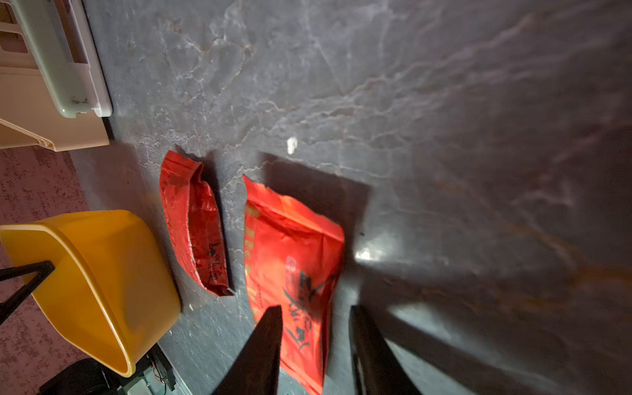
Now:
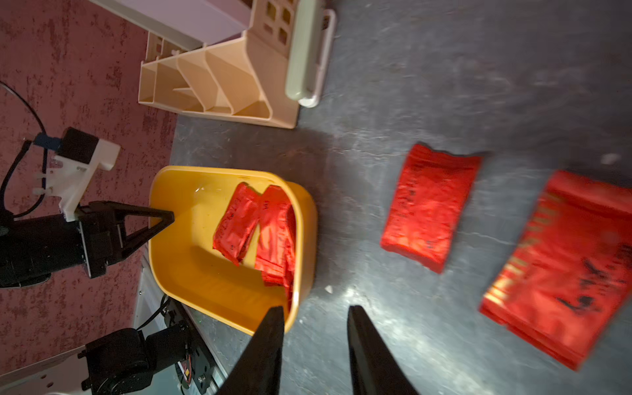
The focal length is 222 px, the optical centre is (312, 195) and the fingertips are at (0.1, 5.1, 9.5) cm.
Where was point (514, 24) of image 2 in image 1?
out of view
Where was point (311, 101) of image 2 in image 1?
[100, 111]
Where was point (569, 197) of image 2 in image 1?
[261, 209]
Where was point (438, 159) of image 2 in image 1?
[181, 169]
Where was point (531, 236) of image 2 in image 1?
[246, 263]
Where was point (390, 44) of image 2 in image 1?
[117, 16]
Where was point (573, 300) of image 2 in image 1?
[293, 332]
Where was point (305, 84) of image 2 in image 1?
[66, 96]
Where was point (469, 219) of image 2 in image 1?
[231, 234]
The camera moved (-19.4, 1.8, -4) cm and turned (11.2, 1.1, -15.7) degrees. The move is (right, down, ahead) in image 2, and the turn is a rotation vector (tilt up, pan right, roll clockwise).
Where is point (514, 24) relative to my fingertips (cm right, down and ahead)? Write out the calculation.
Match in image 1: out of view, so can't triangulate
Depth ≈ 16.8 cm
Right of the camera ≈ 15.4 cm
Down from the camera ≈ -12.1 cm
Offset = (right, down, depth) − fingertips = (15.4, -12.1, 16.8) − (0.1, 5.1, 9.5) = (15.3, -17.2, 7.3) cm
Between the fingers? no
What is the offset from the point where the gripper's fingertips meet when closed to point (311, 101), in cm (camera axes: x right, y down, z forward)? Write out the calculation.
Match in image 1: (100, 111)
Lens distortion: small
With the camera's turn undone = (100, 111) rotated by (-11.2, -1.1, 15.7) degrees = (131, 106)
Parallax in x = 131 − 311 = -180 px
Pixels from centre = 131 − 312 = -181 px
Depth = (focal length × move right − pixels from centre × move ahead) ÷ parallax = (222 × (-19.4) − (-181) × (-4)) ÷ (-180) = (-4306.8 − 724) ÷ (-180) = -5030.8 ÷ (-180) = 27.9 cm
Right of the camera ≈ -0.1 cm
Down from the camera ≈ -10.9 cm
Offset = (right, down, depth) − fingertips = (-0.1, -10.9, 27.9) − (0.1, 5.1, 9.5) = (-0.2, -16.0, 18.4) cm
Between the fingers? no
